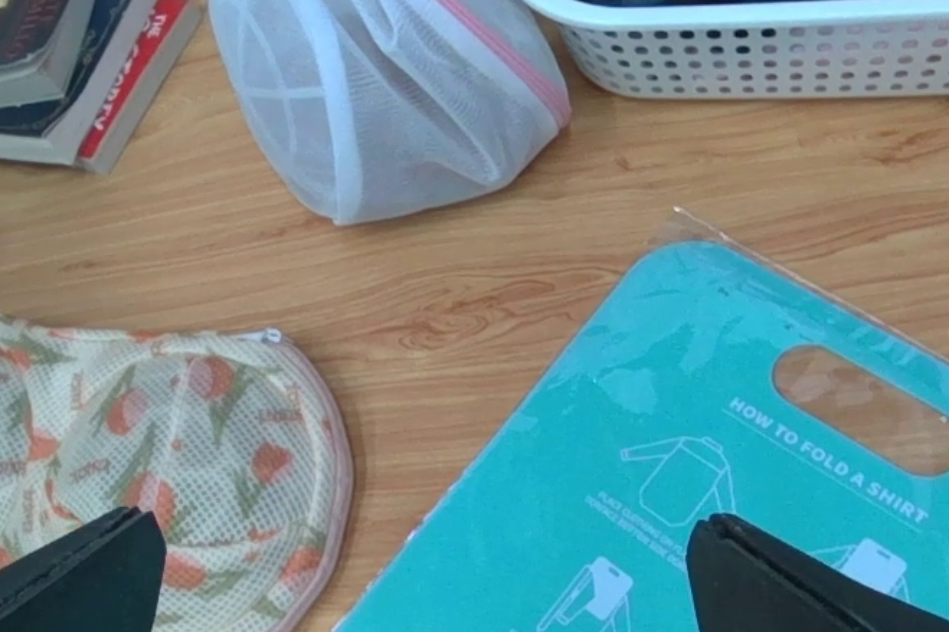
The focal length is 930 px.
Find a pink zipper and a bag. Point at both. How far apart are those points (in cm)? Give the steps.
Pink zipper: at (553, 95), depth ≈ 44.9 cm
Bag: at (380, 41), depth ≈ 41.2 cm
Offset in the image plane ≈ 8.3 cm
Depth offset = 44.9 - 41.2 = 3.7 cm
Total distance = √(offset in the image plane² + depth offset²) = √(8.3² + 3.7²) = 9.1 cm
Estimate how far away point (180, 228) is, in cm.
55.0
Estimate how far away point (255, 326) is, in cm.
50.8
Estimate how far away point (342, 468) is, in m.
0.446
